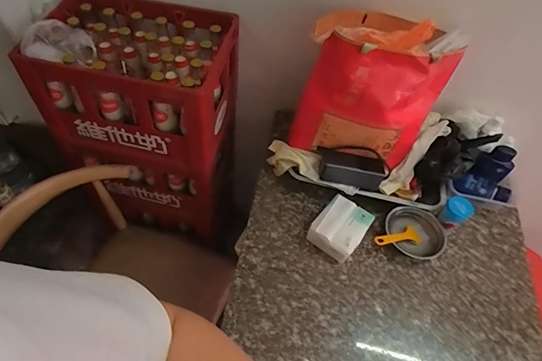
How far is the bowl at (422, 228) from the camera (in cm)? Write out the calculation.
Edges: (385, 232), (446, 232)
Actual span ~ 12.9 cm
Span in pixels = 446 - 385 = 61 px
Focal length ~ 360 px
Distance from the camera = focal length * actual span / span in pixels = 360 * 12.9 / 61 = 76.1 cm
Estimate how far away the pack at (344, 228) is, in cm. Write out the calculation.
Edges: (356, 204), (322, 251)
Actual span ~ 12.1 cm
Span in pixels = sqrt((356 - 322)**2 + (251 - 204)**2) = 58 px
Distance from the camera = focal length * actual span / span in pixels = 360 * 12.1 / 58 = 75.1 cm
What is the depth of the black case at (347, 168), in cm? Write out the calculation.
Edges: (320, 160), (387, 175)
Actual span ~ 15.0 cm
Span in pixels = sqrt((387 - 320)**2 + (175 - 160)**2) = 69 px
Distance from the camera = focal length * actual span / span in pixels = 360 * 15.0 / 69 = 78.3 cm
